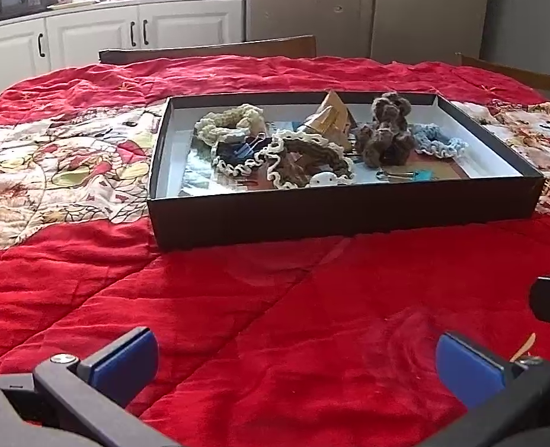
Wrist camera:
distance camera point x=202, y=344
Round it.
=> About 9 inches.
Point x=428, y=38 is how far from the camera? Round it.
=> About 59 inches.
When you look at this photo, can you tell me which of the two, the red quilt at x=248, y=300 or point x=217, y=416, is positioned farther away from the camera that took it?
=> The red quilt at x=248, y=300.
Is point x=448, y=38 nearer to the point the photo was taken from than point x=345, y=137?
=> No.
Tell me how far into the scene point x=224, y=143 sits, measured from the camera. Round it.
=> About 16 inches.
I need the actual distance from point x=345, y=137 to the red quilt at x=248, y=300, not the on-screen one. Round it.
=> About 8 inches.
If I drew a straight line from point x=217, y=416 to point x=224, y=143, how long would it be? Round it.
=> About 11 inches.
